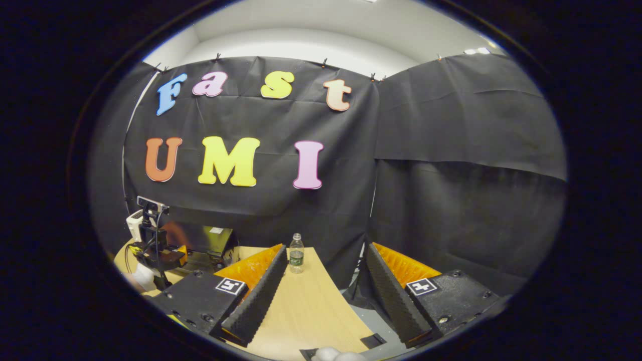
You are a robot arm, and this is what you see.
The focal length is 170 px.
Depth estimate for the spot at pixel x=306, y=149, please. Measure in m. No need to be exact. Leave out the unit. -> 0.88
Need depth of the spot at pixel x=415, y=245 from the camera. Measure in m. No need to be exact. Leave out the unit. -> 0.63
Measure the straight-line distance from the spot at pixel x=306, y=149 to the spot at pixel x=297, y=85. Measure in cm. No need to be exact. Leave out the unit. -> 50
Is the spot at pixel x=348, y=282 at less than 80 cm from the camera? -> No
